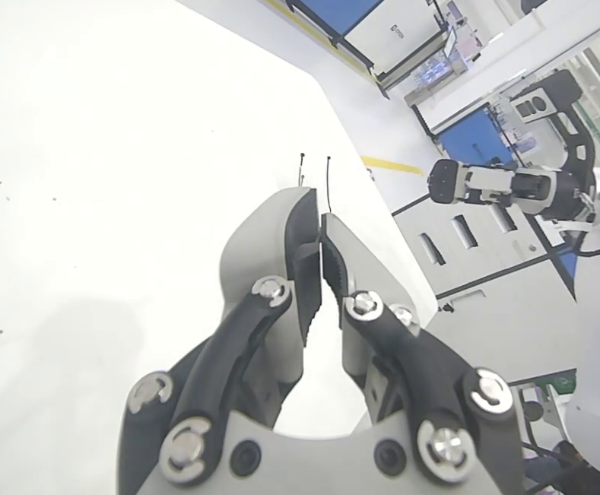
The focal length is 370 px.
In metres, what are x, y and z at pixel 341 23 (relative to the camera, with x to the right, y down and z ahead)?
(0.362, -1.966, 2.873)

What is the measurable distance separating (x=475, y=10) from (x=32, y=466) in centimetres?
495.5

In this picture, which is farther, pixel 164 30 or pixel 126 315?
pixel 164 30

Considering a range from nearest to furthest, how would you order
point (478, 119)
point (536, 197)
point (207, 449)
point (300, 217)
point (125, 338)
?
point (207, 449), point (300, 217), point (125, 338), point (536, 197), point (478, 119)

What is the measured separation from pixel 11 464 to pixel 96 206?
6.32 inches

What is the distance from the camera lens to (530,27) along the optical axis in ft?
9.22

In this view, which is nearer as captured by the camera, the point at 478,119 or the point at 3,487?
the point at 3,487

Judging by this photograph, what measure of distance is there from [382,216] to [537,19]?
133.30 inches

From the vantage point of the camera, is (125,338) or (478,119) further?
(478,119)

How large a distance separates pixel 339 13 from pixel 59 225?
3.21 metres

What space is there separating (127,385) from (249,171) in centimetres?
27.3

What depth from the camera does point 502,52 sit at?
3.03 metres

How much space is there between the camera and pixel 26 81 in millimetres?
257

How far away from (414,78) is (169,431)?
450.3 centimetres

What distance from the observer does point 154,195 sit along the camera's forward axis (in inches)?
12.12

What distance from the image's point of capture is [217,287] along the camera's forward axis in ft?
1.05

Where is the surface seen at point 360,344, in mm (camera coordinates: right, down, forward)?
(16, 25, 92)

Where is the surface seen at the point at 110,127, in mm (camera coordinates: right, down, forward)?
(-165, -105, 299)

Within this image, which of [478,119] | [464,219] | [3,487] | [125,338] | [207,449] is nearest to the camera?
[207,449]

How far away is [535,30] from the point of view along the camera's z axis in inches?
109.41

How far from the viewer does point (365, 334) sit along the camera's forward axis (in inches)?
3.50

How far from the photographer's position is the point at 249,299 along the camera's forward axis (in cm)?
9.5

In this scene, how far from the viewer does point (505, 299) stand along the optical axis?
1534 mm
